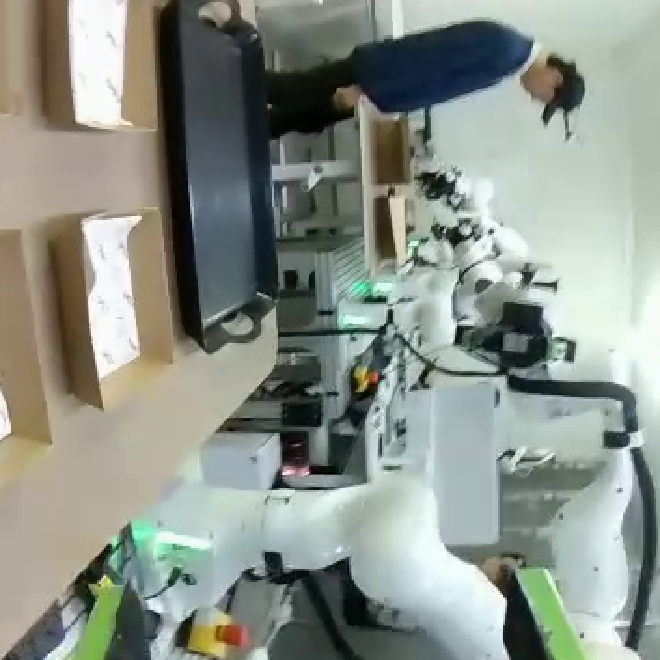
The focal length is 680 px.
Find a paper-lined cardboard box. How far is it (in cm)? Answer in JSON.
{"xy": [112, 273], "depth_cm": 55.2}
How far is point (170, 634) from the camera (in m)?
0.970
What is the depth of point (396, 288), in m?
2.841
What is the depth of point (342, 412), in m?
2.619
